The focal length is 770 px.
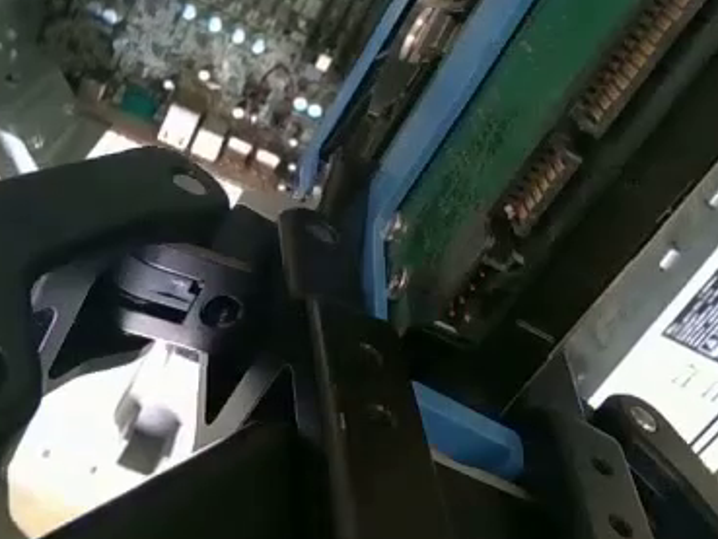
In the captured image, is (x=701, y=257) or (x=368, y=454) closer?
(x=368, y=454)

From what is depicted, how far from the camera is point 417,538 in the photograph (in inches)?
2.85

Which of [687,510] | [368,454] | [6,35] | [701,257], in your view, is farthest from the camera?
[6,35]

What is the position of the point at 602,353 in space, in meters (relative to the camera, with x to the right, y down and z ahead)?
(0.126, 0.043, 0.397)

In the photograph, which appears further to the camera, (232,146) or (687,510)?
(232,146)

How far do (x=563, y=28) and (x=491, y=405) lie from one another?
0.055 meters

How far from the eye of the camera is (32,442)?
2.083 ft

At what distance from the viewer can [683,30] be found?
0.302ft

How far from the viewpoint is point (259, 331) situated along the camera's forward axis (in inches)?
4.42

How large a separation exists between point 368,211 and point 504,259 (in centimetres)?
3.5

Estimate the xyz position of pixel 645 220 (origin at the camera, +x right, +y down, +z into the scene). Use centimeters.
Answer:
(3.8, -0.6, 10.0)

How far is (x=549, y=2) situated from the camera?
0.367ft

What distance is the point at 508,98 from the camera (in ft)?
0.372

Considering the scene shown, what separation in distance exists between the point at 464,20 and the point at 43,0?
13.78 inches

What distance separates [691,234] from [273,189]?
0.775ft

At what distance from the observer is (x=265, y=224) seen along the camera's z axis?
0.120m

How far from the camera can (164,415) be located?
23.85 inches

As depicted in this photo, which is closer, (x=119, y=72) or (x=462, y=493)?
(x=462, y=493)

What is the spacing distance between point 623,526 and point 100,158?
0.082 meters

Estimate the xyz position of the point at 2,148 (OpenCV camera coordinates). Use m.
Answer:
(-0.153, -0.052, 0.331)

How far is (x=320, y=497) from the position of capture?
7.5cm

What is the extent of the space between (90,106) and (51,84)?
0.038 metres

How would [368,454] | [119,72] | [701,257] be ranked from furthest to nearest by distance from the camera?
[119,72], [701,257], [368,454]
